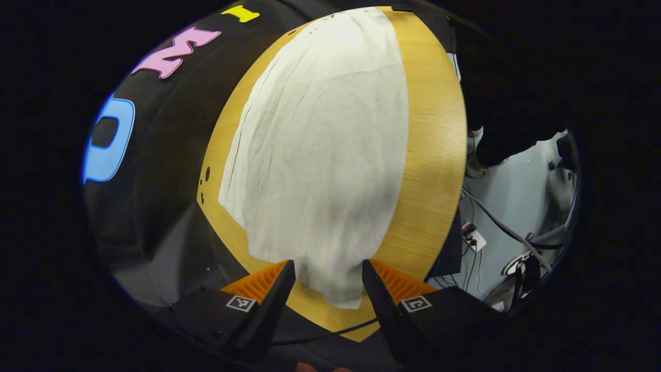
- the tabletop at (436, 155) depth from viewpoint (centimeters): 12
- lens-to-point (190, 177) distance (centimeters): 49
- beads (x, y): Beads not found
